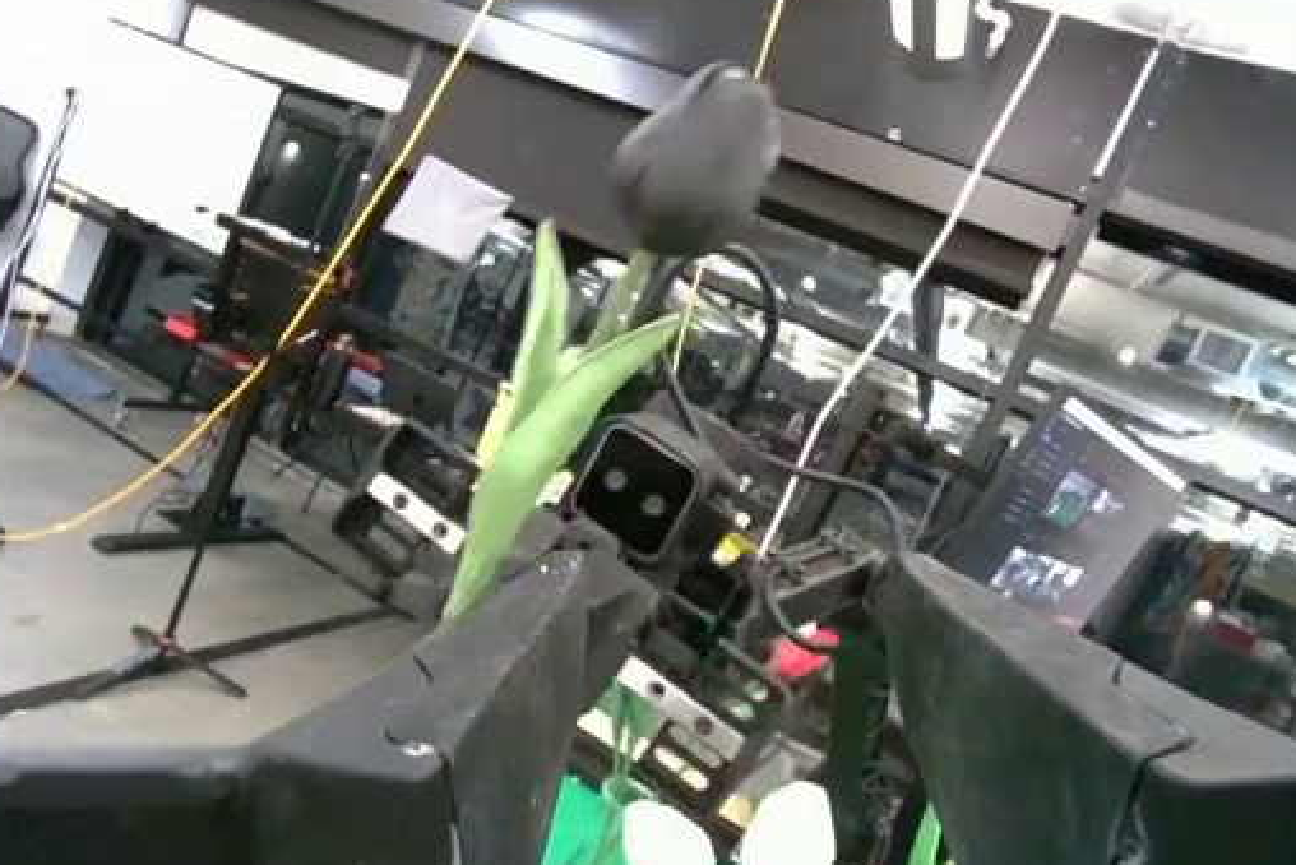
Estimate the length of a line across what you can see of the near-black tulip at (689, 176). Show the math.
Physical size ~ 4.4 cm
Opposite edges: (630, 228), (774, 102)
Apparent size = sqrt((774 - 630)**2 + (228 - 102)**2) = 191 px
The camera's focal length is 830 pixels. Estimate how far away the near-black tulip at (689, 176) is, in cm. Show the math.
Distance = focal length * physical size / apparent size = 830 * 4.4 / 191 = 19.1 cm
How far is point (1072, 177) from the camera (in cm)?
309.7
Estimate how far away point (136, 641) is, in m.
2.193
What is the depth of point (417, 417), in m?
2.534
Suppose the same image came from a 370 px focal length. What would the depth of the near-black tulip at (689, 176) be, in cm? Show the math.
Distance = focal length * physical size / apparent size = 370 * 4.4 / 191 = 8.5 cm
